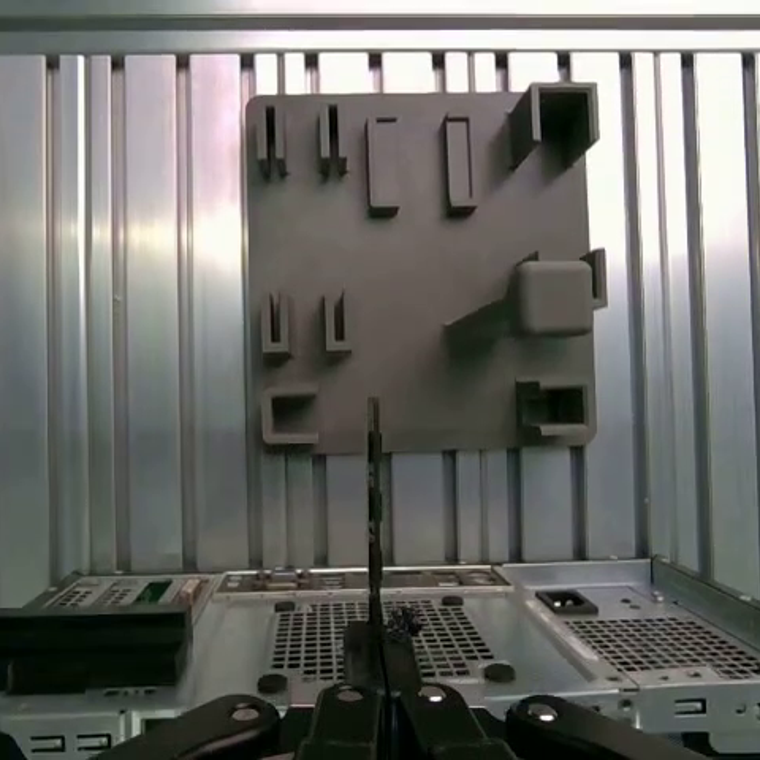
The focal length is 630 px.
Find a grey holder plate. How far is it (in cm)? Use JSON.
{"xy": [425, 276], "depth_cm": 37.6}
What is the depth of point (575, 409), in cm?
34.7
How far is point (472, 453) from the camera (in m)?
0.382
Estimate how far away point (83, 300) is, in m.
0.377
